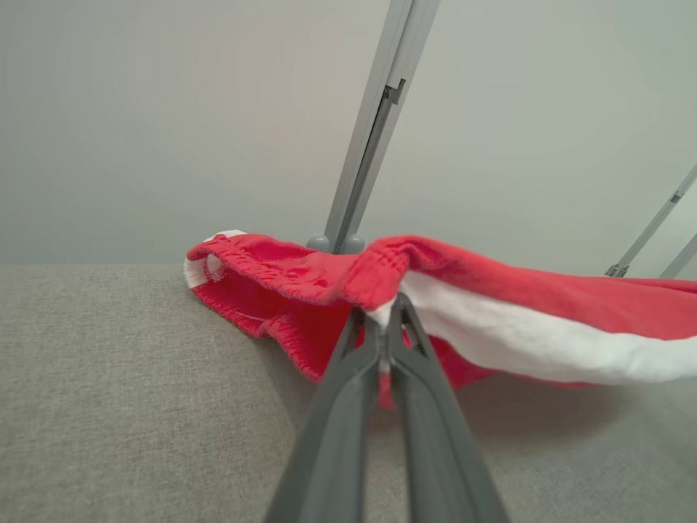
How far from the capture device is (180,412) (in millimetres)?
172

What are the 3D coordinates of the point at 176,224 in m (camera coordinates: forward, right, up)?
(0.497, -0.224, 0.048)

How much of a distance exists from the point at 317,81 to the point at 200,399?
0.398 meters

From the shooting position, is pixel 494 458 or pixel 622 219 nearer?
pixel 494 458

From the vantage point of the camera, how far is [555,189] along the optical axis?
2.427 feet

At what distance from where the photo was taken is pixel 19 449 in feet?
0.471

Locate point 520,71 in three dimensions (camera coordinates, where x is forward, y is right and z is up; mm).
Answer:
(543, 277, 308)

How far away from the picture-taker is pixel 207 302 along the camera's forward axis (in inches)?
9.45

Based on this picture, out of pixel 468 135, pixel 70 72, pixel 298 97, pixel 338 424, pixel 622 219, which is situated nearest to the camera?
pixel 338 424

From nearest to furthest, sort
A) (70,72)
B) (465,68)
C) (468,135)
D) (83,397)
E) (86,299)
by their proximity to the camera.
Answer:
1. (83,397)
2. (86,299)
3. (70,72)
4. (465,68)
5. (468,135)

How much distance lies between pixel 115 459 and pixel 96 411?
2.6cm

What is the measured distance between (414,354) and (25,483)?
15.3 centimetres

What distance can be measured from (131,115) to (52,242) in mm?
186

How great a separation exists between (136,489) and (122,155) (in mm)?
389

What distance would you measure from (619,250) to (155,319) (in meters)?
1.224

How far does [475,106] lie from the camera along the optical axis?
1.824 ft

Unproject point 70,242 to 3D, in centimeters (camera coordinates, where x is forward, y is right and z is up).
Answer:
(46.2, -33.3, 2.2)

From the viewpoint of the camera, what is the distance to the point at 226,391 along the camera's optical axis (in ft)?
0.615

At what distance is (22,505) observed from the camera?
0.422ft

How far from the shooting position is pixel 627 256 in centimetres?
101.8

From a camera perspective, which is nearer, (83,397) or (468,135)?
(83,397)

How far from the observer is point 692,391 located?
1.031 ft

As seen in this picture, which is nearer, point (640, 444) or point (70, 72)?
point (640, 444)
